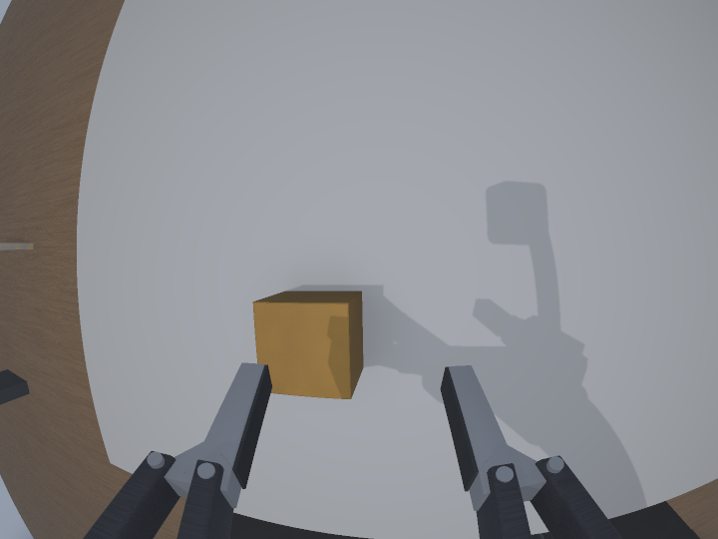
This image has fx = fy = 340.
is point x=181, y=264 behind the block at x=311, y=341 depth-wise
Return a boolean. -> True
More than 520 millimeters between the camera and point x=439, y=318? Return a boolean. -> False
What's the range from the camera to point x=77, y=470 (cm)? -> About 135.8 centimeters.
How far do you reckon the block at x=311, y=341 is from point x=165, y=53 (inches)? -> About 11.5 inches.
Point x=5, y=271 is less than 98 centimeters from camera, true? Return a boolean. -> False
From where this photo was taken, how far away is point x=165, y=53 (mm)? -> About 230 millimeters.
